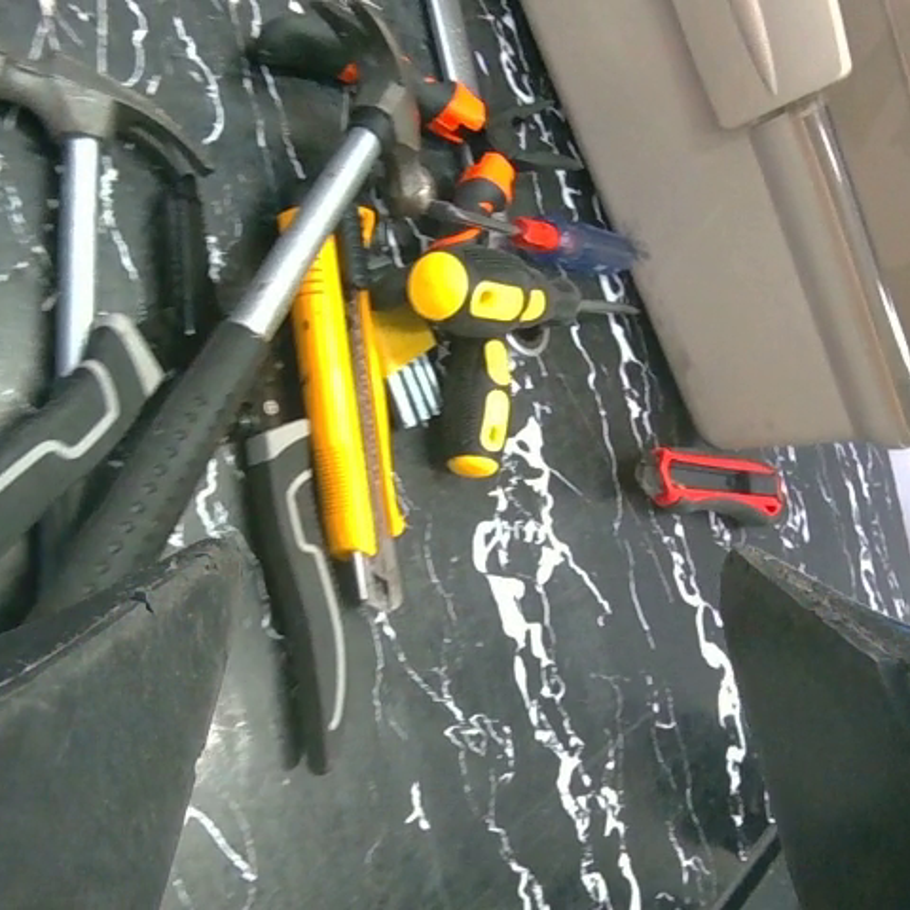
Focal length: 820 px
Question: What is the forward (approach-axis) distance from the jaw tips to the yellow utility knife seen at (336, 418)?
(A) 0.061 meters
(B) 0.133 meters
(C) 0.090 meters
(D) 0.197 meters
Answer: C

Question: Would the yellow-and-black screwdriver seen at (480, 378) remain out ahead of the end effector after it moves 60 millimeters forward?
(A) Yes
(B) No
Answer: A

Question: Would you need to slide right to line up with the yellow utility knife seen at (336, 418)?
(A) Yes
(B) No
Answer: B

